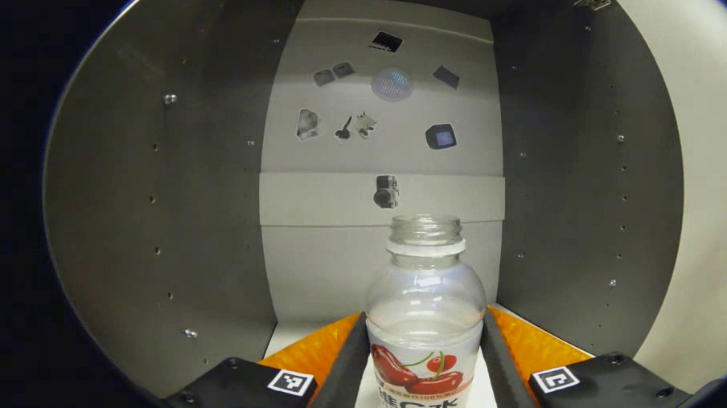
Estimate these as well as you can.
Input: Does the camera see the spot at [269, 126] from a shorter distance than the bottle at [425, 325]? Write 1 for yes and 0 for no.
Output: 0
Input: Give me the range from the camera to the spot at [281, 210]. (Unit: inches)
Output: Somewhere near 13.2 in.
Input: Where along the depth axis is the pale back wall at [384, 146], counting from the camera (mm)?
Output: It's 355 mm away.
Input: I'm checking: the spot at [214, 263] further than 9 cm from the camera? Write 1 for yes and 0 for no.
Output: 1
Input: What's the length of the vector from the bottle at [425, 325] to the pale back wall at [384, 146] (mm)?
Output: Somewhere around 296 mm.
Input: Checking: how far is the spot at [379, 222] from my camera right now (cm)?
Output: It's 34.9 cm away.
